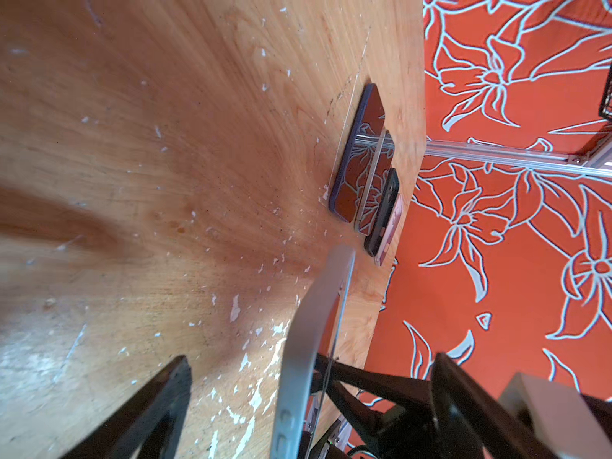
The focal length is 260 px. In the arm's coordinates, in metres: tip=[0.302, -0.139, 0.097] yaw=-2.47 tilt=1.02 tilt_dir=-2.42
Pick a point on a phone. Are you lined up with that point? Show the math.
Phone: at (345, 196)
Going straight down, the gripper lands at: (164, 288)
Gap right in the image ≈ 0.213 m
Gap up in the image ≈ -0.015 m (measured in the arm's xy plane; from this camera angle, the point appears above the landing spot)
Image right, in the arm's axes = (cos(yaw), sin(yaw)) = (cos(-2.47), sin(-2.47)) = (-0.783, -0.622)
Image up, in the arm's axes = (-sin(yaw), cos(yaw)) = (0.622, -0.783)
Move = gap right * image right + gap up * image up = 0.213 * (-0.783, -0.622) + (-0.015) * (0.622, -0.783) = (-0.176, -0.121) m
Target = tip + move = (0.302, -0.139) + (-0.176, -0.121) = (0.126, -0.260) m
Distance to move = sqrt((-0.176)^2 + (-0.121)^2) = 0.214 m
Lined up (within 0.02 m)? 0.214 >= 0.02, so no
